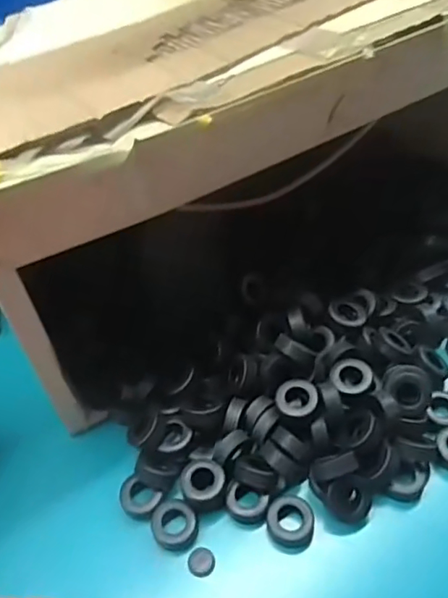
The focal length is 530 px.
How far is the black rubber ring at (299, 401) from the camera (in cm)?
45.7
